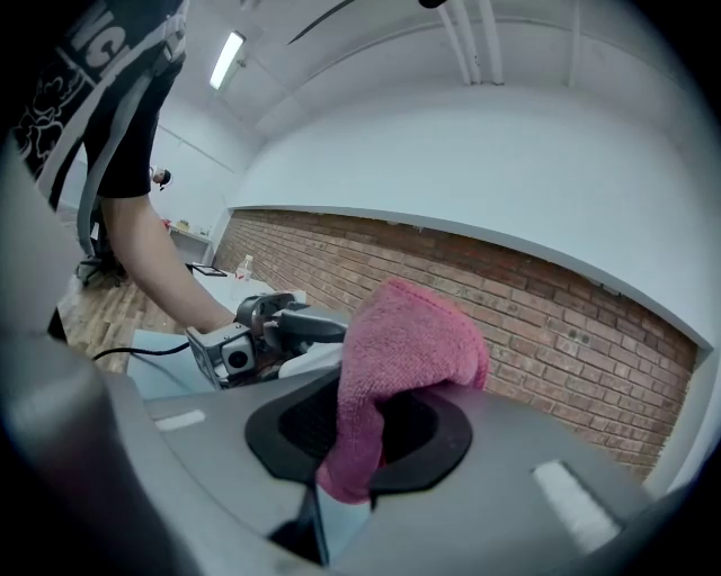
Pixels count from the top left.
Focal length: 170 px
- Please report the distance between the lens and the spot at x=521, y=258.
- 21.7 in
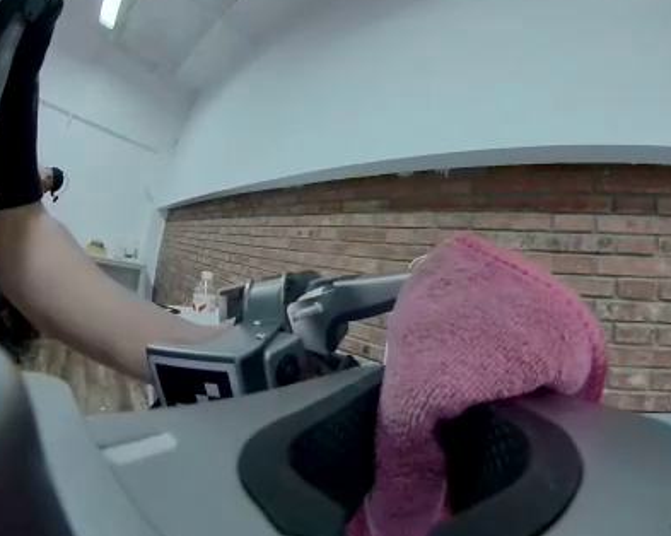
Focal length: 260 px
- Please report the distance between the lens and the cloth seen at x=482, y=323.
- 3.0 in
